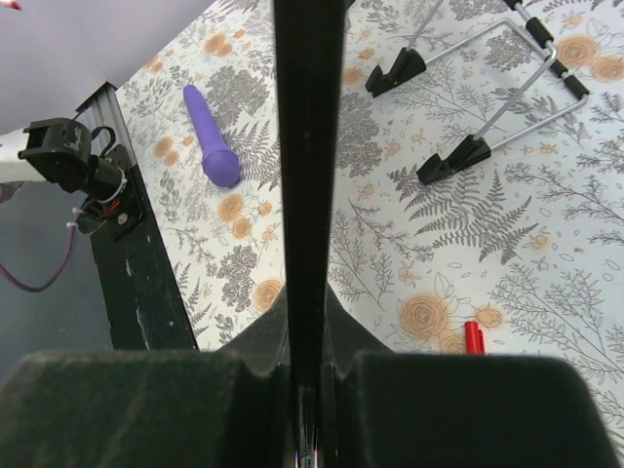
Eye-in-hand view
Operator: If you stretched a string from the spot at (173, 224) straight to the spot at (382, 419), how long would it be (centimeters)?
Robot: 56.3 cm
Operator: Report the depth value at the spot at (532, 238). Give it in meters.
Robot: 0.340 m
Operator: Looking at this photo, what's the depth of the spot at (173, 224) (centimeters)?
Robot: 55.3 cm
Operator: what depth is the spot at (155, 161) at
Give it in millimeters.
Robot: 630 mm
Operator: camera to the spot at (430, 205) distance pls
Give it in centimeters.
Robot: 39.4 cm
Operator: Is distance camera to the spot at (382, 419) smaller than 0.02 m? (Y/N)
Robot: N
